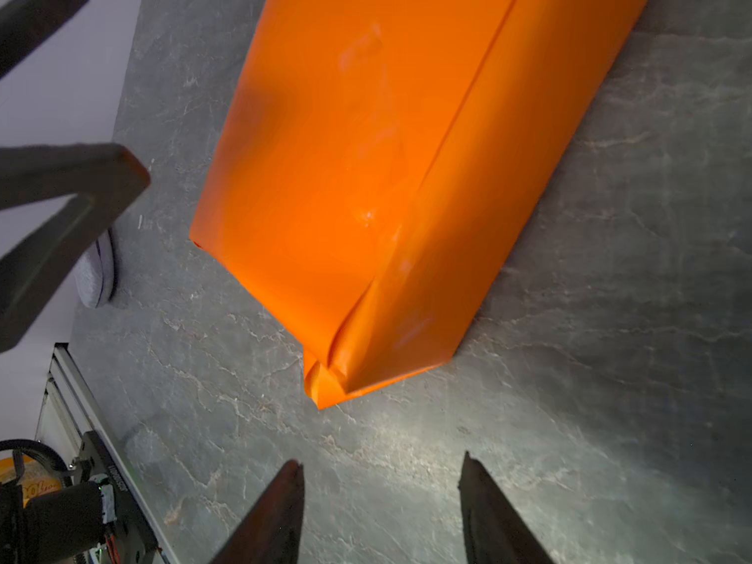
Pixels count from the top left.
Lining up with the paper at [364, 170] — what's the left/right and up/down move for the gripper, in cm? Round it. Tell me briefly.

0 centimetres left and 7 centimetres up, roughly.

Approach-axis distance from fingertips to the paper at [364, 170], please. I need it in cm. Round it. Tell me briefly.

5 centimetres or so.

